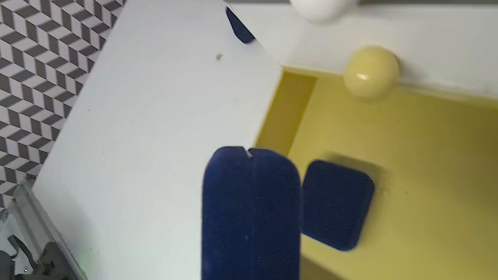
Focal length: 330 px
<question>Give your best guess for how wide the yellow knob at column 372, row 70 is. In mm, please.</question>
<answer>Best guess: 25 millimeters.</answer>
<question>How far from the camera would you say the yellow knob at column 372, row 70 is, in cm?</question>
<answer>It's roughly 17.0 centimeters from the lens.</answer>
